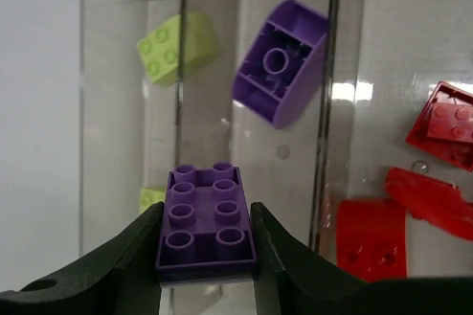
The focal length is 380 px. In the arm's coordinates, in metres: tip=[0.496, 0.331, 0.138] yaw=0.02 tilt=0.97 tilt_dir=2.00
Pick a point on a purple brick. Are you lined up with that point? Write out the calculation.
Purple brick: pixel (207, 243)
Going straight down, the gripper lands at: (209, 211)
Offset right in the picture ≈ 0.012 m
Offset up in the picture ≈ -0.007 m
Picture right, in the arm's axes = (cos(yaw), sin(yaw)) = (cos(0.02), sin(0.02)) = (1.000, 0.020)
Picture up, in the arm's axes = (-sin(yaw), cos(yaw)) = (-0.020, 1.000)
Move = offset right × picture right + offset up × picture up = 0.012 × (1.000, 0.020) + (-0.007) × (-0.020, 1.000) = (0.012, -0.007) m
Goal = tip + move = (0.496, 0.331) + (0.012, -0.007) = (0.508, 0.324) m
Distance to move = √(0.012² + (-0.007)²) = 0.014 m
Lined up (within 0.02 m)? 0.014 < 0.02, so yes
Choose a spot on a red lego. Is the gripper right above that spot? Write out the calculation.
Red lego: pixel (458, 123)
Going straight down, the gripper lands at: (209, 211)
Offset right in the picture ≈ 0.086 m
Offset up in the picture ≈ 0.035 m
Picture right, in the arm's axes = (cos(yaw), sin(yaw)) = (cos(0.02), sin(0.02)) = (1.000, 0.020)
Picture up, in the arm's axes = (-sin(yaw), cos(yaw)) = (-0.020, 1.000)
Move = offset right × picture right + offset up × picture up = 0.086 × (1.000, 0.020) + 0.035 × (-0.020, 1.000) = (0.085, 0.037) m
Goal = tip + move = (0.496, 0.331) + (0.085, 0.037) = (0.581, 0.368) m
Distance to move = √(0.085² + 0.037²) = 0.093 m
Lined up (within 0.02 m)? 0.093 ≥ 0.02, so no
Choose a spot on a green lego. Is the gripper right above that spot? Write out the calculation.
Green lego: pixel (158, 49)
Going straight down, the gripper lands at: (209, 211)
Offset right in the picture ≈ -0.087 m
Offset up in the picture ≈ 0.095 m
Picture right, in the arm's axes = (cos(yaw), sin(yaw)) = (cos(0.02), sin(0.02)) = (1.000, 0.020)
Picture up, in the arm's axes = (-sin(yaw), cos(yaw)) = (-0.020, 1.000)
Move = offset right × picture right + offset up × picture up = -0.087 × (1.000, 0.020) + 0.095 × (-0.020, 1.000) = (-0.089, 0.093) m
Goal = tip + move = (0.496, 0.331) + (-0.089, 0.093) = (0.407, 0.424) m
Distance to move = √((-0.089)² + 0.093²) = 0.129 m
Lined up (within 0.02 m)? 0.129 ≥ 0.02, so no
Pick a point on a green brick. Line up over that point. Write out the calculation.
Green brick: pixel (147, 193)
Going straight down, the gripper lands at: (209, 211)
Offset right in the picture ≈ -0.103 m
Offset up in the picture ≈ -0.004 m
Picture right, in the arm's axes = (cos(yaw), sin(yaw)) = (cos(0.02), sin(0.02)) = (1.000, 0.020)
Picture up, in the arm's axes = (-sin(yaw), cos(yaw)) = (-0.020, 1.000)
Move = offset right × picture right + offset up × picture up = -0.103 × (1.000, 0.020) + (-0.004) × (-0.020, 1.000) = (-0.103, -0.006) m
Goal = tip + move = (0.496, 0.331) + (-0.103, -0.006) = (0.393, 0.325) m
Distance to move = √((-0.103)² + (-0.006)²) = 0.103 m
Lined up before moving (within 0.02 m)? 0.103 ≥ 0.02, so no
